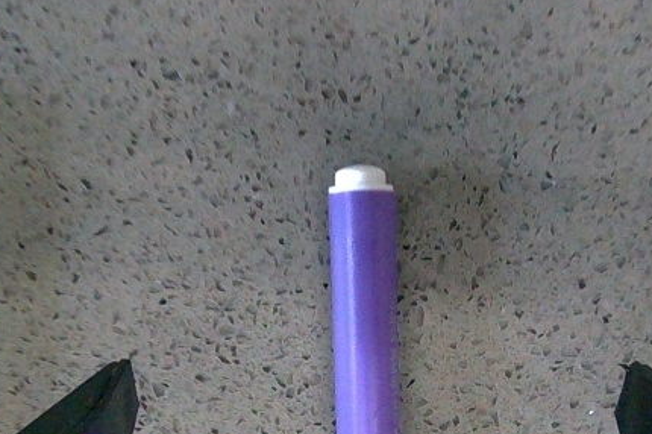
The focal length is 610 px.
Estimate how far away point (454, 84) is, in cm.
14.5
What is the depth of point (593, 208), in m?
0.145
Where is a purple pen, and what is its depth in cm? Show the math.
Pixel: (363, 196)
Edges: (335, 390), (399, 389)
Apparent size = √((399 − 335)² + (390 − 389)²) = 64 px
Actual size ≈ 1.5 cm
Depth = focal length × actual size ÷ apparent size = 610 × 1.5 ÷ 64 = 14.3 cm
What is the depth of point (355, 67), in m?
0.145
